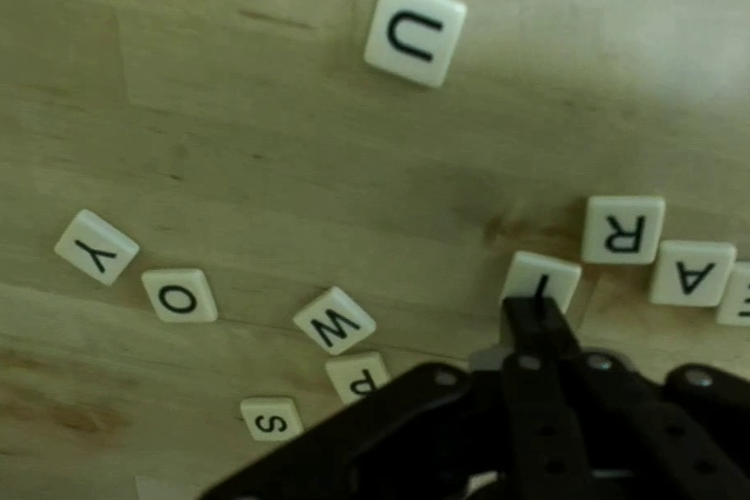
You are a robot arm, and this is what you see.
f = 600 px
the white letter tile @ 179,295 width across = 20 mm
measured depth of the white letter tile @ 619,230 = 154 mm
